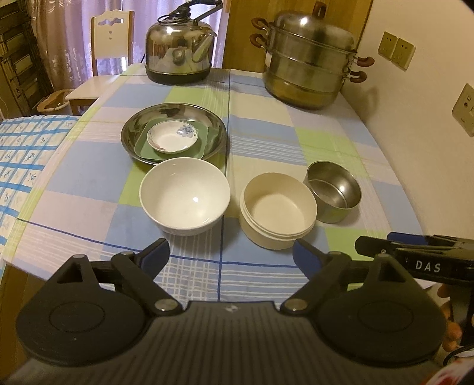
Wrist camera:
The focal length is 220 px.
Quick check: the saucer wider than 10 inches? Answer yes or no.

no

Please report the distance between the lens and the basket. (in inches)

54.1

